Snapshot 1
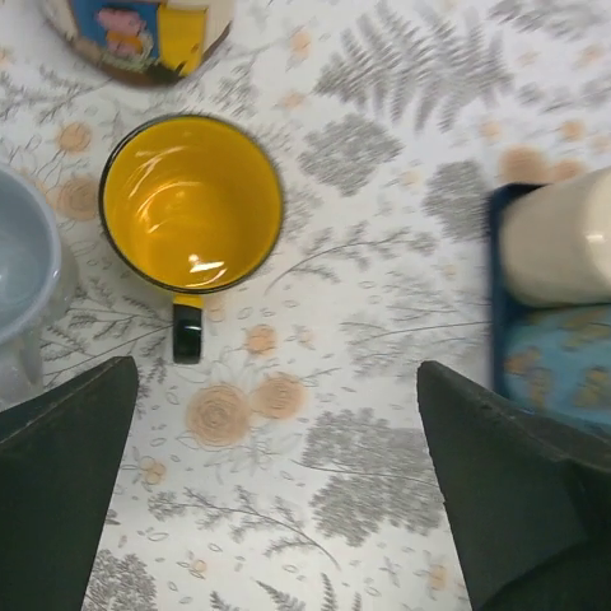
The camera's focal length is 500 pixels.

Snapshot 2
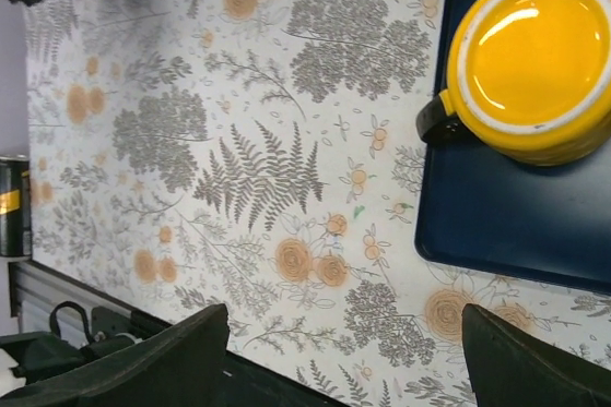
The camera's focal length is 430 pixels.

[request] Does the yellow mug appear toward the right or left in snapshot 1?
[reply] left
